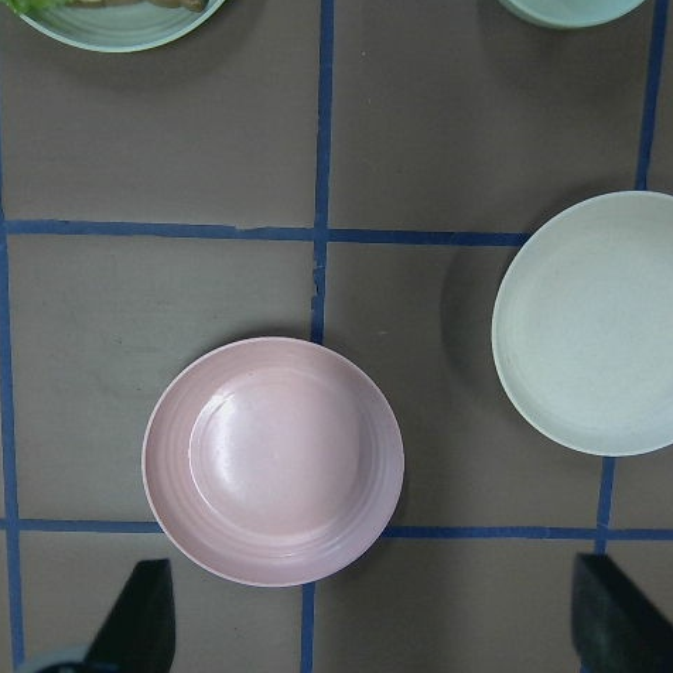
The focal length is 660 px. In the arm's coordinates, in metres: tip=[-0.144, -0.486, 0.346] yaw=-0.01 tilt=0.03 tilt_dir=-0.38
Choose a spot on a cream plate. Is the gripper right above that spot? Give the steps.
Cream plate: at (627, 308)
Spot straight below the gripper: (325, 355)
Error right in the image ≈ 0.236 m
Error up in the image ≈ 0.029 m
Image right, in the arm's axes = (cos(yaw), sin(yaw)) = (cos(-0.01), sin(-0.01)) = (1.000, -0.010)
Image up, in the arm's axes = (-sin(yaw), cos(yaw)) = (0.010, 1.000)
Move = error right × image right + error up × image up = 0.236 × (1.000, -0.010) + 0.029 × (0.010, 1.000) = (0.236, 0.027) m
Target = tip + move = (-0.144, -0.486) + (0.236, 0.027) = (0.092, -0.459) m
Length of the move = √(0.236² + 0.027²) = 0.238 m
Lined up (within 0.02 m)? 0.238 ≥ 0.02, so no
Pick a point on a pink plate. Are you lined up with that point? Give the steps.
Pink plate: at (274, 461)
Spot straight below the gripper: (325, 355)
Error right in the image ≈ -0.042 m
Error up in the image ≈ -0.087 m
Image right, in the arm's axes = (cos(yaw), sin(yaw)) = (cos(-0.01), sin(-0.01)) = (1.000, -0.010)
Image up, in the arm's axes = (-sin(yaw), cos(yaw)) = (0.010, 1.000)
Move = error right × image right + error up × image up = -0.042 × (1.000, -0.010) + (-0.087) × (0.010, 1.000) = (-0.043, -0.087) m
Target = tip + move = (-0.144, -0.486) + (-0.043, -0.087) = (-0.187, -0.573) m
Length of the move = √((-0.043)² + (-0.087)²) = 0.097 m
Lined up (within 0.02 m)? 0.097 ≥ 0.02, so no
